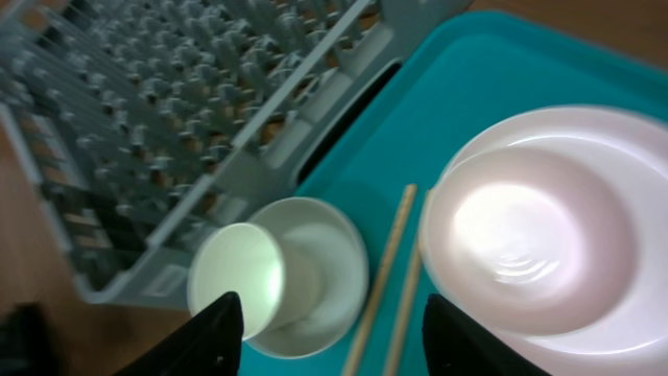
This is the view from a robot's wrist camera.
[request] What is the current distance between the fingertips and the white plate at (307, 224)?
[reply] Roughly 21.1cm.
